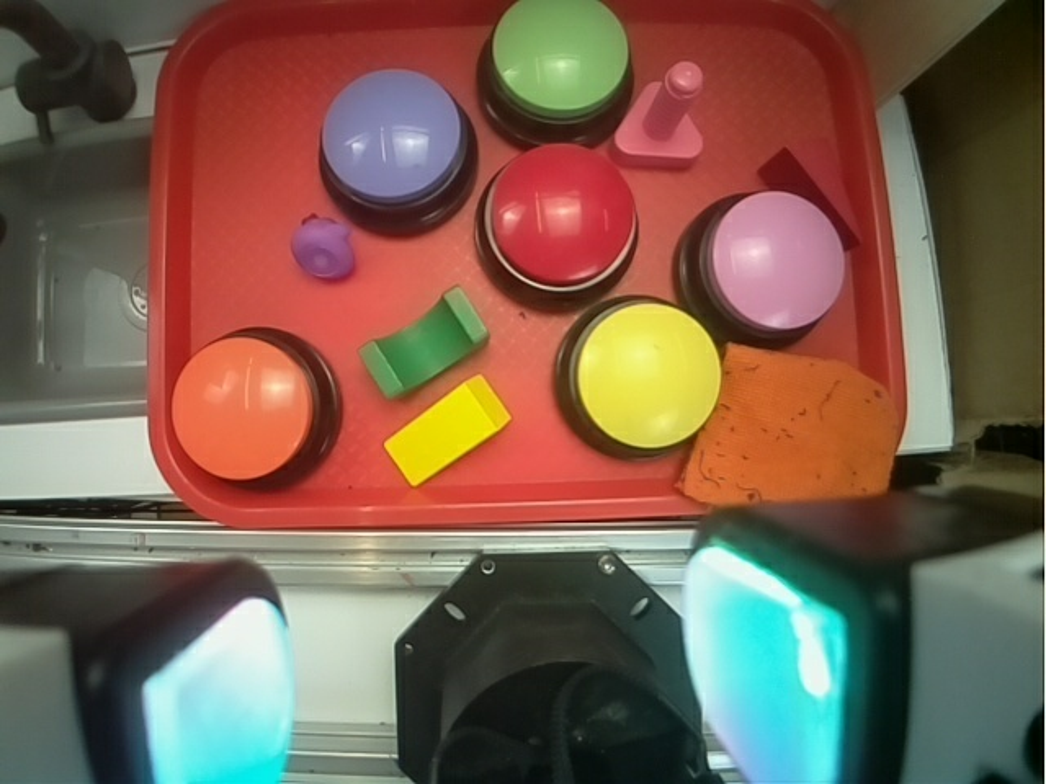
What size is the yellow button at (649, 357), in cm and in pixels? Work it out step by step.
Physical size ≈ 7.0 cm
Endpoints: (649, 302), (649, 448)
Size in the image = 448 - 302 = 146 px
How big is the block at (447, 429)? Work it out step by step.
Physical size ≈ 6.4 cm
Endpoints: (396, 464), (497, 397)
Size in the image = √((497 - 396)² + (464 - 397)²) = 121 px
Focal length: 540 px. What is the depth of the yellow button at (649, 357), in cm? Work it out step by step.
Distance from the camera = focal length × physical size / size in the image = 540 × 7.0 / 146 = 25.9 cm
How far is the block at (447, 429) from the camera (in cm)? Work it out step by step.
Distance from the camera = focal length × physical size / size in the image = 540 × 6.4 / 121 = 28.6 cm
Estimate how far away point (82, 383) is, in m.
0.287
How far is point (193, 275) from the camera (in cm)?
29.0
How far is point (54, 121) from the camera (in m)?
0.294
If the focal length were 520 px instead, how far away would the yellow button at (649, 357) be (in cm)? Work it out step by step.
Distance from the camera = focal length × physical size / size in the image = 520 × 7.0 / 146 = 24.9 cm
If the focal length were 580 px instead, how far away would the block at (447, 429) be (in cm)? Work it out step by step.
Distance from the camera = focal length × physical size / size in the image = 580 × 6.4 / 121 = 30.7 cm
